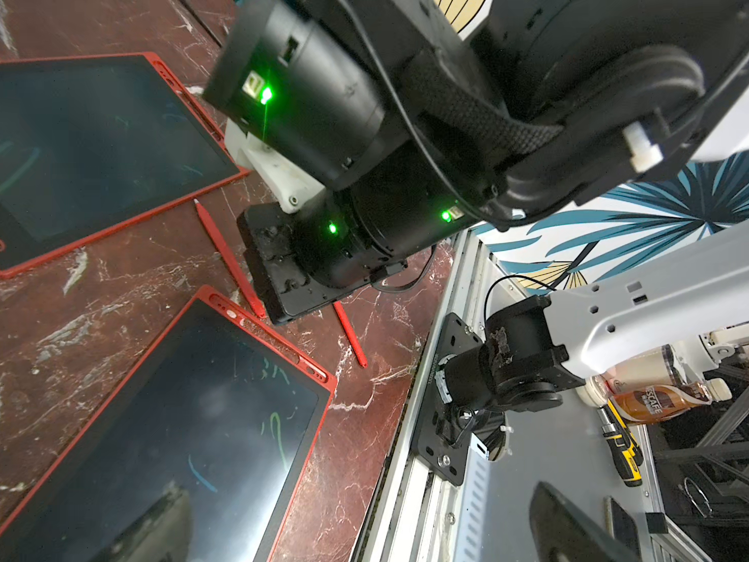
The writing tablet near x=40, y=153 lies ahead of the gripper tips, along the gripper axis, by 21 centimeters.
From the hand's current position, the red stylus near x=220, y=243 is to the left.
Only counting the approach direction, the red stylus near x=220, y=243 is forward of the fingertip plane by 24 centimeters.
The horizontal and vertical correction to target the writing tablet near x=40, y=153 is 23 centimeters to the left and 7 centimeters up.
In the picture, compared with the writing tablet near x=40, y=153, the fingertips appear lower.
